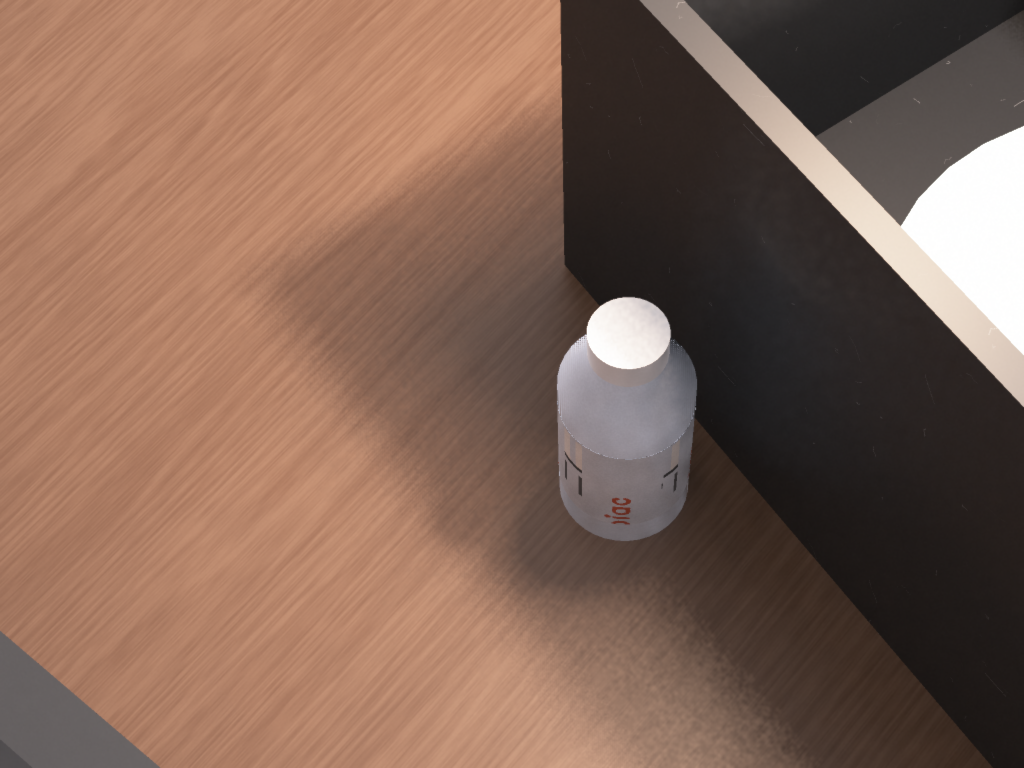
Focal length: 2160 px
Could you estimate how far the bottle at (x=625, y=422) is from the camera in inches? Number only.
31.1

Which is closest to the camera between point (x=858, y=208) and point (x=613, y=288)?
point (x=858, y=208)

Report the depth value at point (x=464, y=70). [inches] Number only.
38.8

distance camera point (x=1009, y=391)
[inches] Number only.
25.3

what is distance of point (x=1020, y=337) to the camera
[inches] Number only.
33.7

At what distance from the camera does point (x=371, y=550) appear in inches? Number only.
34.1

